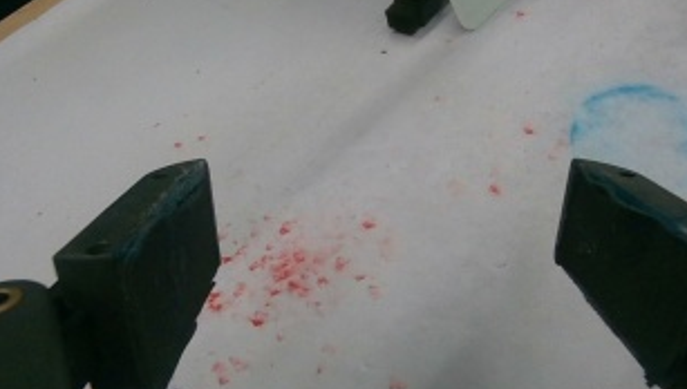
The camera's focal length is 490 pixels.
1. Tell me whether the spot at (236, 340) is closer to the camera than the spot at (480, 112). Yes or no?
Yes
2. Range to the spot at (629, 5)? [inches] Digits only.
8.0
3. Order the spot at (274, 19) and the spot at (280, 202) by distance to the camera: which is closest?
spot at (280, 202)
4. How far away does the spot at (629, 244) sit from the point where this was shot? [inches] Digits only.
3.3
